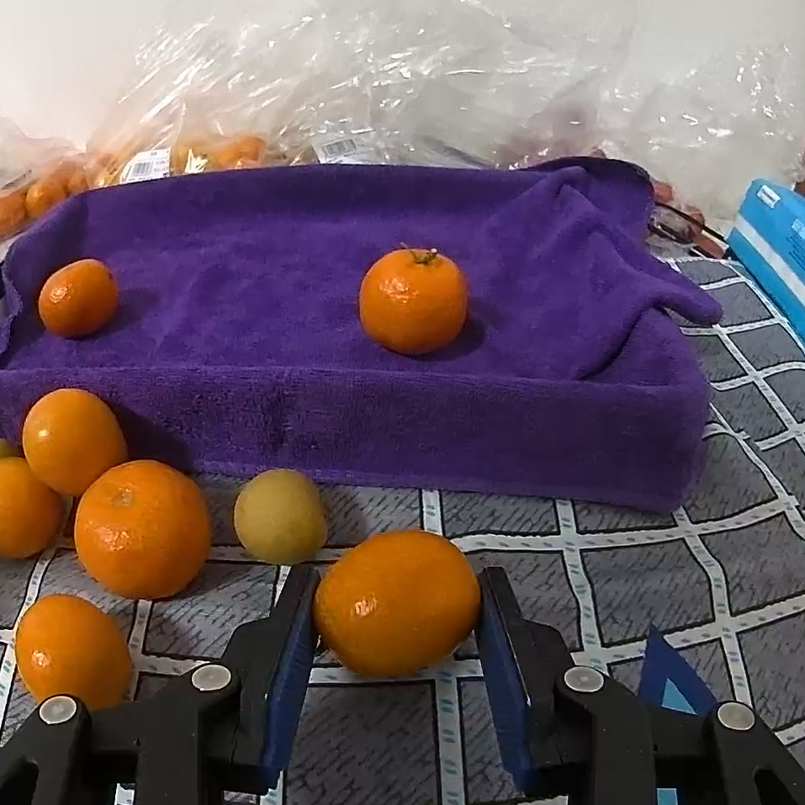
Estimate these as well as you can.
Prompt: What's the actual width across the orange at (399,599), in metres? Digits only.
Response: 0.035

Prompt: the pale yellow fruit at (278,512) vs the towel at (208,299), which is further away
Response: towel

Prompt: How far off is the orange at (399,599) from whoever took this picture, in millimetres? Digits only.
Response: 98

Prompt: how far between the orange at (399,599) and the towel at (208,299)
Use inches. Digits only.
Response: 7.4

